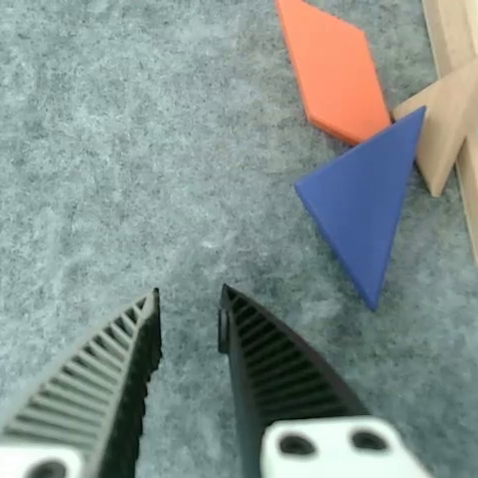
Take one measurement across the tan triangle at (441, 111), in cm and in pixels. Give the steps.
Real size: about 2.2 cm
Edges: (411, 97), (471, 125)
Size in pixels = sqrt((471 - 411)^2 + (125 - 97)^2) = 66 px
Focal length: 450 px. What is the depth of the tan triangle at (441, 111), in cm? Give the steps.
Depth = focal length * real size / size in pixels = 450 * 2.2 / 66 = 15.0 cm
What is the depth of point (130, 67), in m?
0.172
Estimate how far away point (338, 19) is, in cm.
15.7
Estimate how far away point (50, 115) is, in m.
0.168
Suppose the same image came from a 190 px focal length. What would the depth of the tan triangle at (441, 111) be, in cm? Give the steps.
Depth = focal length * real size / size in pixels = 190 * 2.2 / 66 = 6.3 cm
